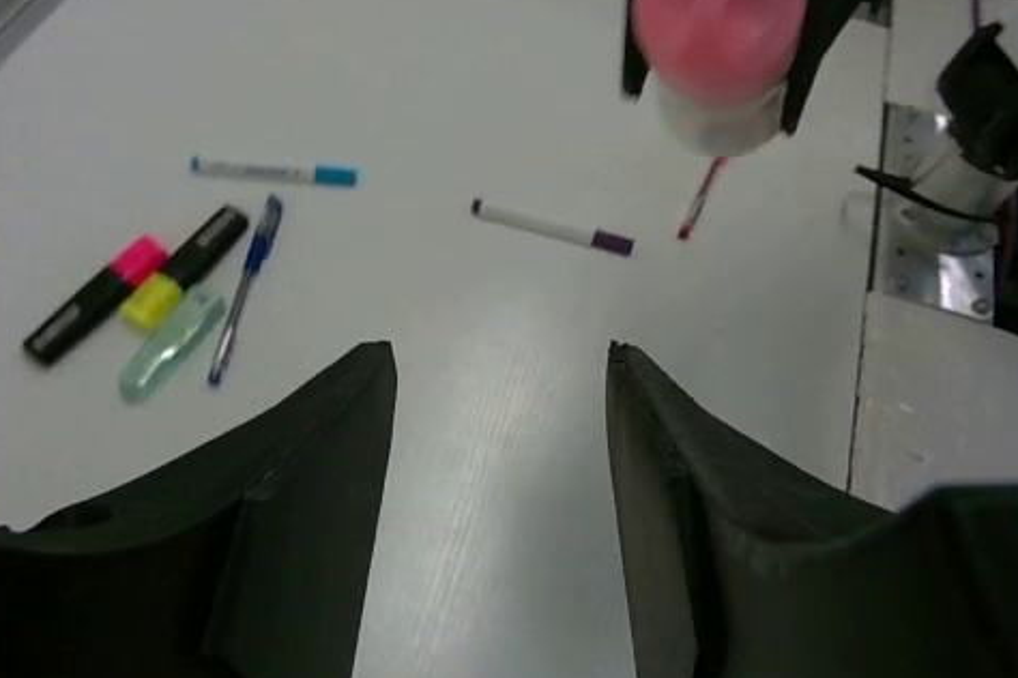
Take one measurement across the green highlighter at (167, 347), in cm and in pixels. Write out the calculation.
True span ~ 8.4 cm
Edge pixels: (124, 399), (213, 294)
Span in pixels = sqrt((213 - 124)**2 + (399 - 294)**2) = 138 px
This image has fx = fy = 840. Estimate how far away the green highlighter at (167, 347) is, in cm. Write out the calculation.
Depth = focal length * true span / span in pixels = 840 * 8.4 / 138 = 51.1 cm
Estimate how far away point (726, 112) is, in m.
0.224
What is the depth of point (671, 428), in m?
0.102
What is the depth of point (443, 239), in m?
0.614
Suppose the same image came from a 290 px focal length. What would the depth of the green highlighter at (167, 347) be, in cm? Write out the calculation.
Depth = focal length * true span / span in pixels = 290 * 8.4 / 138 = 17.7 cm
